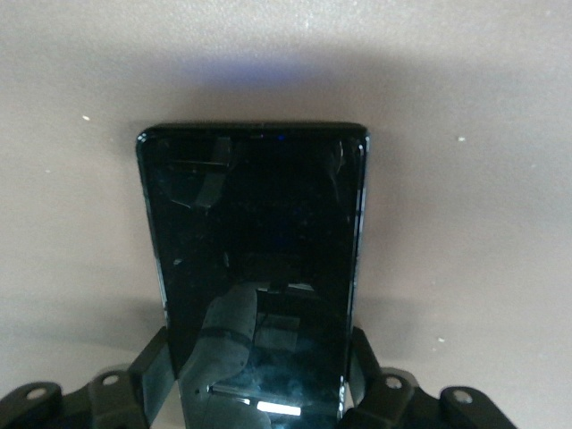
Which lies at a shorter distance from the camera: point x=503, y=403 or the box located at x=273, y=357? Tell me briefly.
I can't see the box here.
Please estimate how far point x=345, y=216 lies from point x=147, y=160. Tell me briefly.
Just about 64 millimetres.
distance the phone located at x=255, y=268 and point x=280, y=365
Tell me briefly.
Straight line: 42 millimetres.
